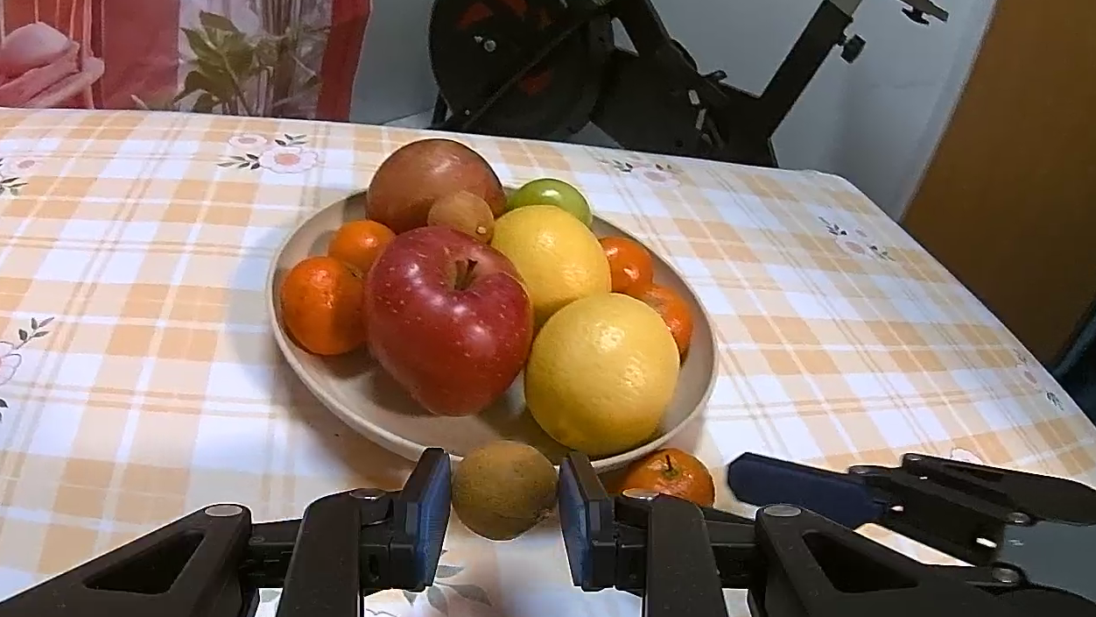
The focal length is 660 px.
Does the red apple fit in 3.1 centimetres of space side to side? (yes/no) no
How far is it from the beige plate at (x=374, y=429) over to the red apple at (x=447, y=318)? Round it. Don't use digits. four centimetres
Which is farther out, the small brown round fruit or the beige plate? the beige plate
What depth would a depth sensor at the camera report for the red apple? Round it. Don't use digits. twenty-two centimetres
